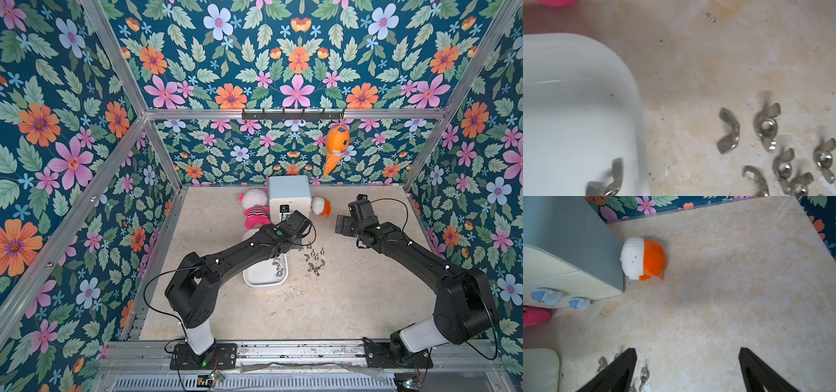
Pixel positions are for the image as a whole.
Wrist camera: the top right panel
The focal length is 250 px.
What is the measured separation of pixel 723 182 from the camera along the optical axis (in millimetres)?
225

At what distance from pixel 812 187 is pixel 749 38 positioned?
13.7 cm

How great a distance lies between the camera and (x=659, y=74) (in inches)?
8.93

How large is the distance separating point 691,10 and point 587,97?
0.389ft

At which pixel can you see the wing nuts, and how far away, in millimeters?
(798, 187), 230 millimeters

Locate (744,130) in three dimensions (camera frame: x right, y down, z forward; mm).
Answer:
(57, 26, 230)

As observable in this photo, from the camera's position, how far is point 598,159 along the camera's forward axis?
21.5cm

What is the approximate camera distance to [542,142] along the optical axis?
0.21 metres

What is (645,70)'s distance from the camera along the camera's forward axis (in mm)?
226

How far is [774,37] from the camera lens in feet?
0.79

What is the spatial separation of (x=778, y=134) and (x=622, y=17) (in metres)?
0.17

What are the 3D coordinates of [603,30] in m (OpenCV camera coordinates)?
(-0.068, -0.057, 0.225)

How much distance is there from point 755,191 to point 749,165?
2.1cm

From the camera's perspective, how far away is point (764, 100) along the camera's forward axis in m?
0.23

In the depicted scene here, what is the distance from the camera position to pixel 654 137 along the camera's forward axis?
0.22 meters

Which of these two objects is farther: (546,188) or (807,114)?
(807,114)
